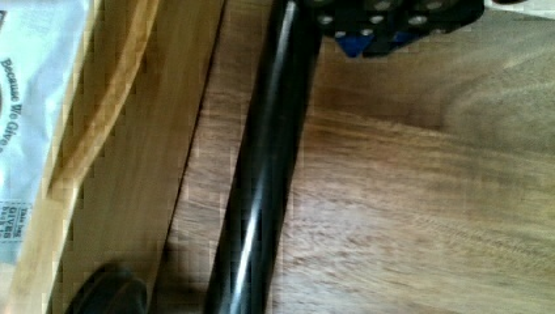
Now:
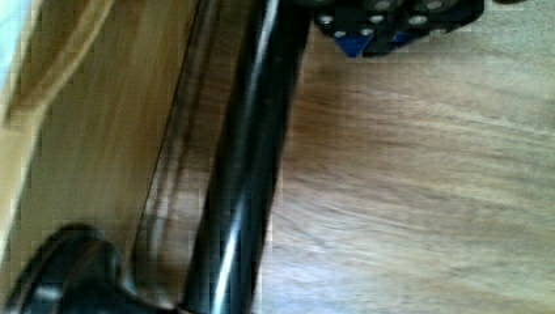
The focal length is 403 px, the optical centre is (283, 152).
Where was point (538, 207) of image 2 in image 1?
[384, 201]
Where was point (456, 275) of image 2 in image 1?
[301, 264]
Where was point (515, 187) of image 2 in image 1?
[363, 183]
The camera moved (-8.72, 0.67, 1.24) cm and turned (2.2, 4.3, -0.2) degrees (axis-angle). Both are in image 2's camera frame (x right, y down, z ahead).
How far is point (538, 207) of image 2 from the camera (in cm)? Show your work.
Same point in image 1: (384, 201)
Lens distortion: small
Without the rotation = (384, 201) rotated by (-2.2, -4.3, 0.2) degrees = (353, 216)
Shift in x = 353 - 538 = -185 px
Pixels from centre = 353 - 283 = 70 px
Depth = (focal length · move right - pixels from centre · move ahead) / shift = (403 · (-8.72) - 70 · 1.24) / (-185) = (-3514.16 - 86.8) / (-185) = -3600.96 / (-185) = 19.5 cm
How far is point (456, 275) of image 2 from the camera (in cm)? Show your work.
Same point in image 1: (301, 264)
Lens distortion: small
Without the rotation = (301, 264) rotated by (-2.2, -4.3, 0.2) degrees = (270, 281)
Shift in x = 270 - 456 = -186 px
Pixels from centre = 270 - 283 = -13 px
Depth = (focal length · move right - pixels from centre · move ahead) / shift = (403 · (-8.72) - (-13) · 1.24) / (-186) = (-3514.16 - (-16.12)) / (-186) = -3498.04 / (-186) = 18.8 cm
